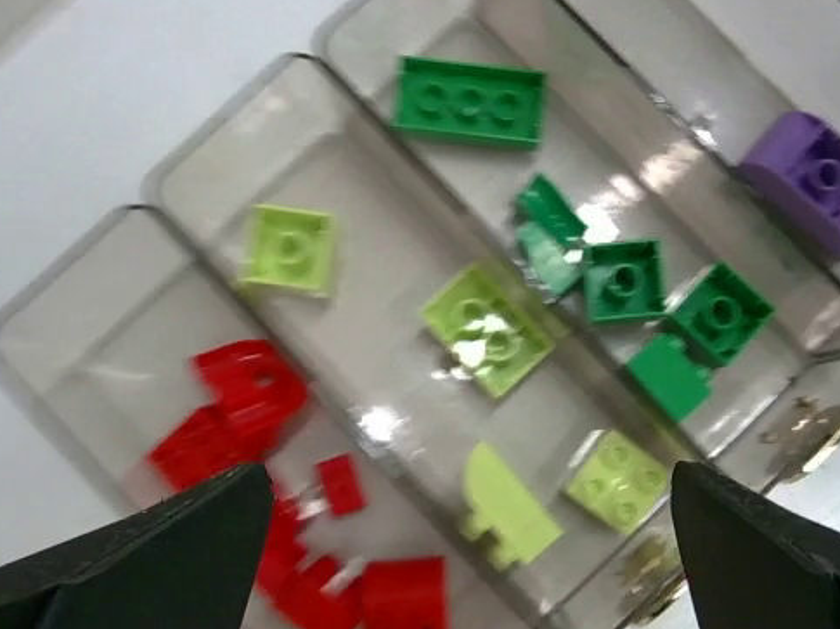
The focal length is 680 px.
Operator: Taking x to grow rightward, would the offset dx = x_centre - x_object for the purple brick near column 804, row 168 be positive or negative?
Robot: negative
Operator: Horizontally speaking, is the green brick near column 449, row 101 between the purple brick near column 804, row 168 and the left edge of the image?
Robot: yes
